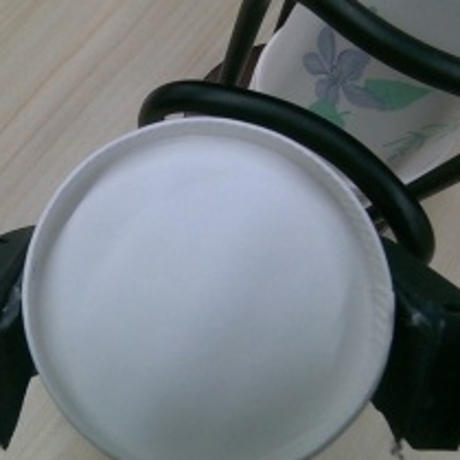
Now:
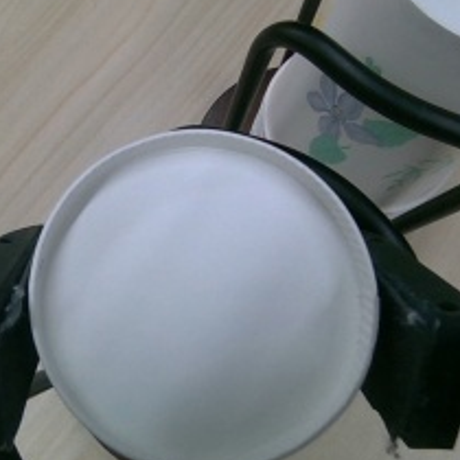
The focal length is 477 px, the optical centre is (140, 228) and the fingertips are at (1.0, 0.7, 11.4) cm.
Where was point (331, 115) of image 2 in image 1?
[329, 77]
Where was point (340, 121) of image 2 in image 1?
[339, 83]
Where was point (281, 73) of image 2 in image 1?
[274, 39]
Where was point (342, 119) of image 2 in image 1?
[342, 81]
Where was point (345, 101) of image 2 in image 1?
[344, 60]
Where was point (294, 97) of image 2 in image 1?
[289, 61]
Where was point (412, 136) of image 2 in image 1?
[419, 95]
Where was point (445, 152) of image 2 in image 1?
[452, 115]
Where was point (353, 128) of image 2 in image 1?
[354, 90]
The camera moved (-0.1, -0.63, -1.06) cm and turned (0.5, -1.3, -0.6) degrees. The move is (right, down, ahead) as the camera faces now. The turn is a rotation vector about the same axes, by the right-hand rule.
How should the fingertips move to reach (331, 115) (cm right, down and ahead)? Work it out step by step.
In image 1: (329, 77)
Lens distortion: small
Corrected for the turn = (329, 77) rotated by (-0.5, 1.3, 0.6) degrees = (343, 82)
Disparity in y = 82 − 115 = -33 px
Pixels from centre = 82 − 228 = -146 px
Depth = (focal length × move down − pixels from centre × move ahead) / disparity = (477 × (-0.63) − (-146) × (-1.06)) / (-33) = (-300.51 − 154.76) / (-33) = -455.27 / (-33) = 13.8 cm
Right of the camera = (x − centre x) × depth / focal length = (331 − 140) × 13.8 / 477 = 5.5 cm
Down from the camera = (y − centre y) × depth / focal length = (115 − 228) × 13.8 / 477 = -3.3 cm
Offset = (right, down, depth) − fingertips = (5.5, -3.3, 13.8) − (1.0, 0.7, 11.4) = (4.5, -4.0, 2.4) cm
Between the fingers? no
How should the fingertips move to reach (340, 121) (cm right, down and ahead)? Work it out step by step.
In image 1: (339, 83)
Lens distortion: small
Corrected for the turn = (339, 83) rotated by (-0.5, 1.3, 0.6) degrees = (353, 88)
Disparity in y = 88 − 121 = -33 px
Pixels from centre = 88 − 228 = -140 px
Depth = (focal length × move down − pixels from centre × move ahead) / disparity = (477 × (-0.63) − (-140) × (-1.06)) / (-33) = (-300.51 − 148.4) / (-33) = -448.91 / (-33) = 13.6 cm
Right of the camera = (x − centre x) × depth / focal length = (340 − 140) × 13.6 / 477 = 5.7 cm
Down from the camera = (y − centre y) × depth / focal length = (121 − 228) × 13.6 / 477 = -3.1 cm
Offset = (right, down, depth) − fingertips = (5.7, -3.1, 13.6) − (1.0, 0.7, 11.4) = (4.7, -3.8, 2.2) cm
Between the fingers? no
